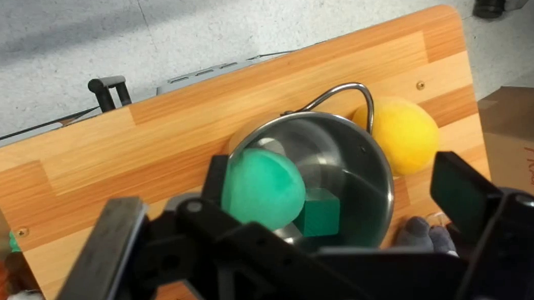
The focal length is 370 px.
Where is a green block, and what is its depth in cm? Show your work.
Location: (316, 222)
Edges: (316, 188), (316, 236)
Size in the image = 236 − 188 = 48 px
Real size ≈ 3.6 cm
Distance from the camera = focal length × real size / size in the image = 370 × 3.6 / 48 = 27.8 cm
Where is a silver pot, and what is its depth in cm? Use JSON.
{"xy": [334, 152], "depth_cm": 28.5}
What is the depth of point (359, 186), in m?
0.280
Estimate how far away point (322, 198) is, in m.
0.285
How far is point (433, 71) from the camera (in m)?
0.328
